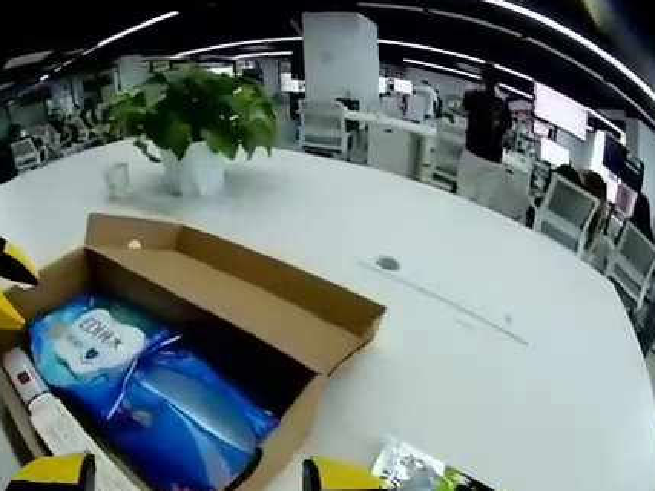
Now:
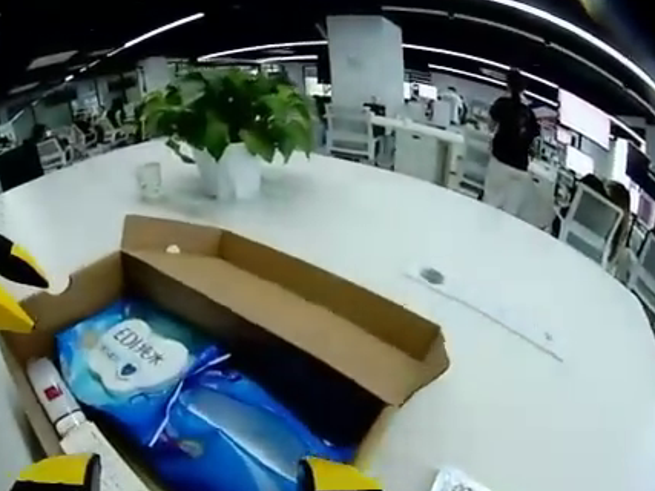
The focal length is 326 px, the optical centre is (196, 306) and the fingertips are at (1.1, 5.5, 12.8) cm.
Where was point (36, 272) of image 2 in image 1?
[26, 269]
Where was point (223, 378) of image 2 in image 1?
[173, 356]
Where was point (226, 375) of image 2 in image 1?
[176, 354]
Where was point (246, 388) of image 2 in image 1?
[191, 364]
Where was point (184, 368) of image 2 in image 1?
[140, 350]
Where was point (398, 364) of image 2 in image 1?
[334, 339]
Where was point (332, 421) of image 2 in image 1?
[270, 392]
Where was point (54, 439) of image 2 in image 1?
[25, 417]
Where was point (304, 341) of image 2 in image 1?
[247, 322]
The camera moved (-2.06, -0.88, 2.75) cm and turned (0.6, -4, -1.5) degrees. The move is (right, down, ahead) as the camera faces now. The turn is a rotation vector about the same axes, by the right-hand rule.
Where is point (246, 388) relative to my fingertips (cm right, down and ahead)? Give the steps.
Same point in image 1: (191, 364)
Lens distortion: small
Without the rotation = (191, 364) rotated by (-0.6, 4, 1.5) degrees = (212, 368)
Parallax in x = 212 - 246 = -34 px
Pixels from centre = 212 - 196 = 16 px
Depth = (focal length * move right - pixels from centre * move ahead) / parallax = (326 * (-2.06) - 16 * 2.75) / (-34) = (-671.56 - 44) / (-34) = -715.56 / (-34) = 21.0 cm
Right of the camera ≈ 3.3 cm
Down from the camera ≈ 5.5 cm
Offset = (right, down, depth) - fingertips = (3.3, 5.5, 21.0) - (1.1, 5.5, 12.8) = (2.2, 0.0, 8.2) cm
Between the fingers? no
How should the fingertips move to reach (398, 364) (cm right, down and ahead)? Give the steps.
Same point in image 1: (334, 339)
Lens distortion: too large to triangulate
Depth ≈ 22.1 cm
Right of the camera ≈ 16.1 cm
Down from the camera ≈ 4.6 cm
Offset = (right, down, depth) - fingertips = (16.1, 4.6, 22.1) - (1.1, 5.5, 12.8) = (15.0, -0.9, 9.3) cm
Between the fingers? no
